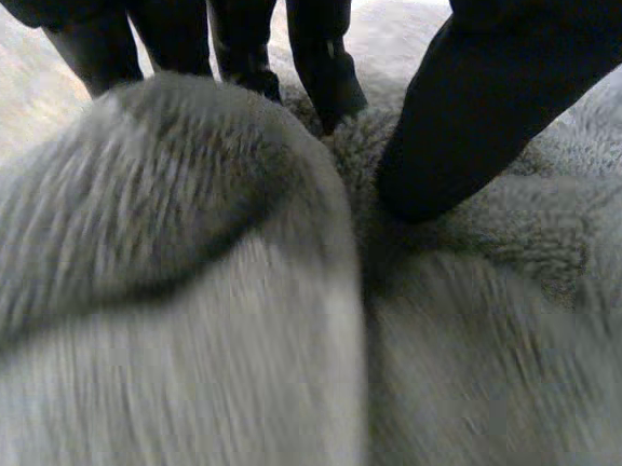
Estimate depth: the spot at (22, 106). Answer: Roughly 47.7 centimetres from the viewpoint.
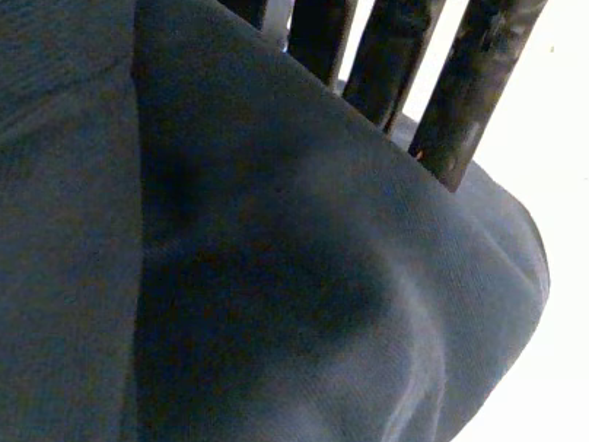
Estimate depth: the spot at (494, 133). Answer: Roughly 60.1 centimetres from the viewpoint.
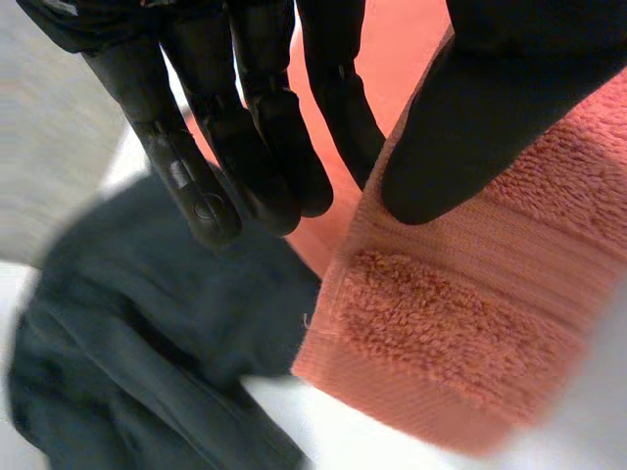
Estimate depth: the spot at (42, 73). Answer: Roughly 57.6 centimetres from the viewpoint.
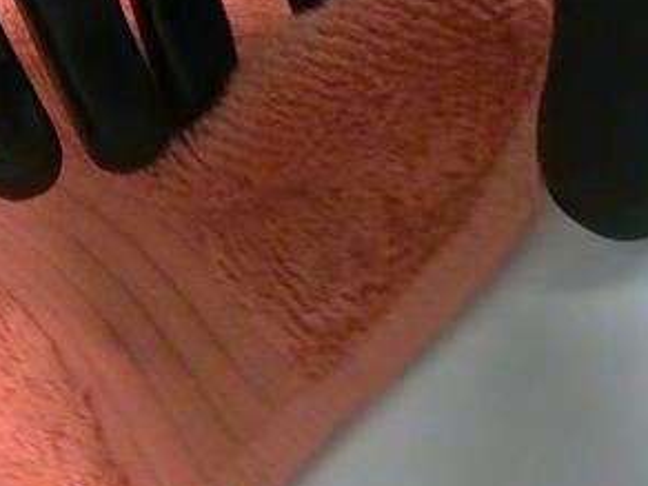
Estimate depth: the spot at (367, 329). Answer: Roughly 12.6 centimetres from the viewpoint.
